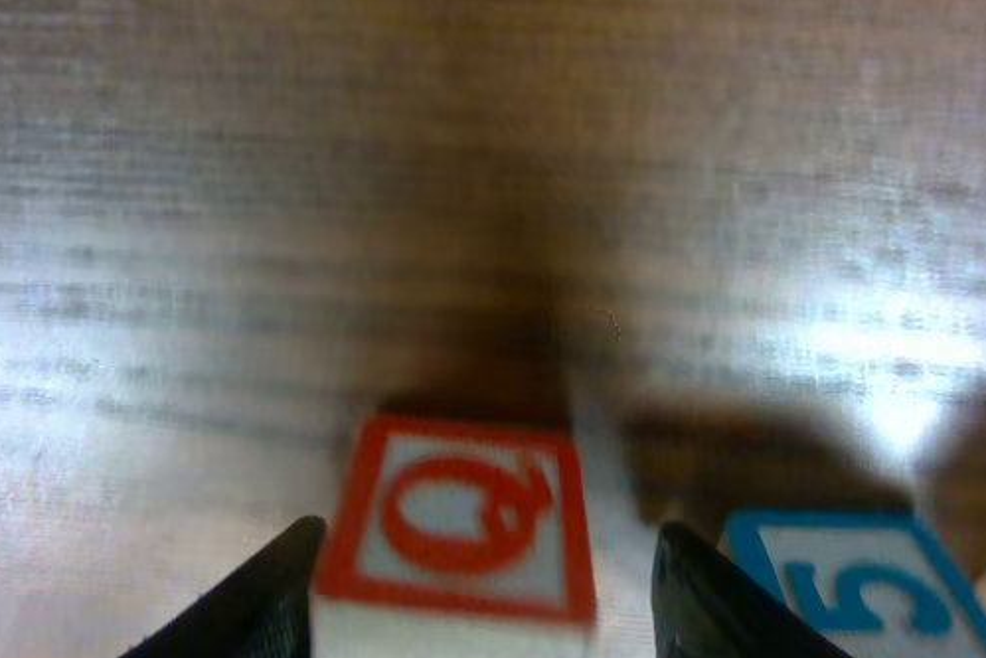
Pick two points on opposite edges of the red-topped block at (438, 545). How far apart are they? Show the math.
Physical size ≈ 3.0 cm
Endpoints: (327, 545), (587, 545)
Apparent size = 587 - 327 = 260 px
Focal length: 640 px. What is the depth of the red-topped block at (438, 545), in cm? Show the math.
Distance = focal length * physical size / apparent size = 640 * 3.0 / 260 = 7.4 cm
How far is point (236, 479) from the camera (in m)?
0.099
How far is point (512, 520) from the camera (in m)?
0.077
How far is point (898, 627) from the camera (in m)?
0.080
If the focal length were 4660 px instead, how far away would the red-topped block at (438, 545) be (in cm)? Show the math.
Distance = focal length * physical size / apparent size = 4660 * 3.0 / 260 = 53.8 cm
